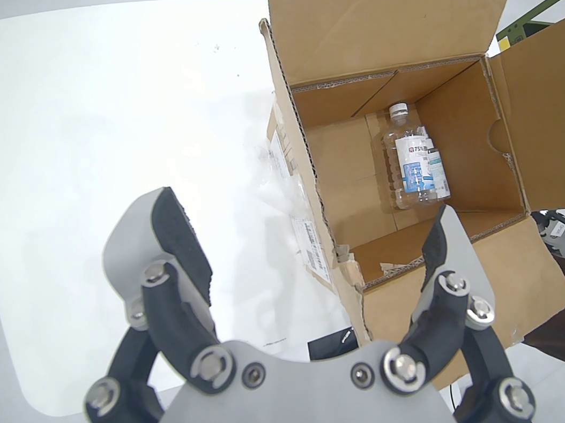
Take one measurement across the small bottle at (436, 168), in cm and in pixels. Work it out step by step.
True size ~ 11.0 cm
Opposite edges: (428, 138), (444, 197)
Size in pixels = sqrt((444 - 428)**2 + (197 - 138)**2) = 61 px
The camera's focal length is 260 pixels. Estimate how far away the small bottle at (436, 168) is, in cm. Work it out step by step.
Distance from the camera = focal length * true size / size in pixels = 260 * 11.0 / 61 = 46.9 cm
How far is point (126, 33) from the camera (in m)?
0.38
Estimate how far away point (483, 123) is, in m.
0.38
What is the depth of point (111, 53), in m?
0.37
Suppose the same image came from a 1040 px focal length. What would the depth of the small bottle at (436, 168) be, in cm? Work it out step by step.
Distance from the camera = focal length * true size / size in pixels = 1040 * 11.0 / 61 = 187.5 cm
